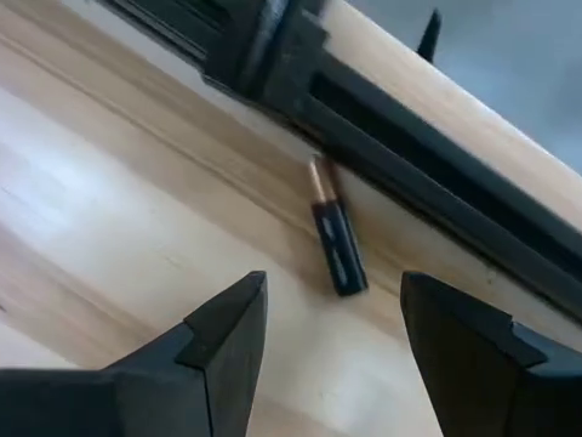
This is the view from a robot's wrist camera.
Q1. Does the copper-and-black battery at (332, 223) fit in 3 centimeters of space side to side? Write 1 for yes and 0 for no.
A1. 1

